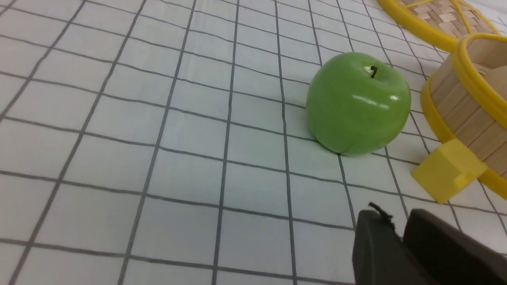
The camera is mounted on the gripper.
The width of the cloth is 45 millimeters.
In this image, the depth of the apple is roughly 253 millimeters.
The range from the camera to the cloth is 231 millimeters.
